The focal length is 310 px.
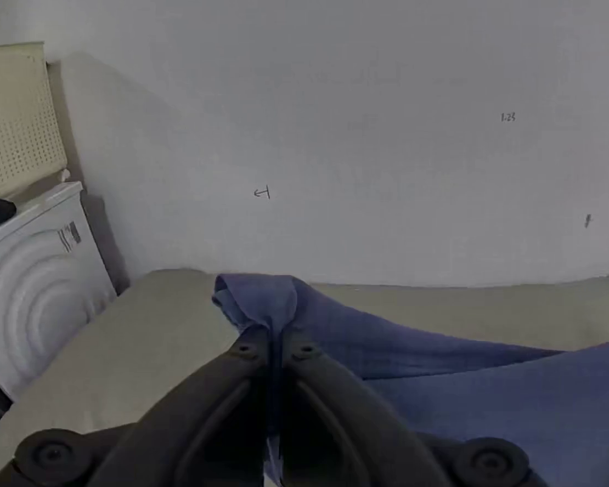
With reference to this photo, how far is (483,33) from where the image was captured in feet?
1.723

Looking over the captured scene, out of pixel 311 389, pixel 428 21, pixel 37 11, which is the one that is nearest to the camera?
pixel 311 389

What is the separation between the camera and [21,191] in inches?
25.68

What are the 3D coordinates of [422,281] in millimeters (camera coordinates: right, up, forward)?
(344, -116, 872)

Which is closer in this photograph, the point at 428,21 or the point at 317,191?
the point at 428,21

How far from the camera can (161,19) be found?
0.622m

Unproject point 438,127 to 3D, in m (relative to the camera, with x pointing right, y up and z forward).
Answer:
(0.323, 0.264, 0.661)

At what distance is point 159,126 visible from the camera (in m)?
0.785

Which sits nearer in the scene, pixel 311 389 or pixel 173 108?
pixel 311 389

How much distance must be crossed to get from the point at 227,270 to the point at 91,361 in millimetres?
508

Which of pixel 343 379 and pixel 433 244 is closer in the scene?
pixel 343 379

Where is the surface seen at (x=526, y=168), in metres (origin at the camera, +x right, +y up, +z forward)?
(0.576, 0.171, 0.659)

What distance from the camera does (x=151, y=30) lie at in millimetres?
640

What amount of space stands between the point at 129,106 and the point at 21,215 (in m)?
0.454

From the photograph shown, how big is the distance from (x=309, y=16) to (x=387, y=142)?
1.157ft

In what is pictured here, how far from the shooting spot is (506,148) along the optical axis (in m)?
0.647

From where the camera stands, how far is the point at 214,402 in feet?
0.233

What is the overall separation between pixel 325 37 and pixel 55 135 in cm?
88.8

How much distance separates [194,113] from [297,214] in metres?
0.395

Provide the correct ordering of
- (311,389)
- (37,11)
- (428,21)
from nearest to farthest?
(311,389) → (428,21) → (37,11)

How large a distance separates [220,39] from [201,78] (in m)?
0.117

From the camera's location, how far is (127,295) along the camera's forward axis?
2.813 feet

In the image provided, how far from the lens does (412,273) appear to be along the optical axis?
2.836 ft
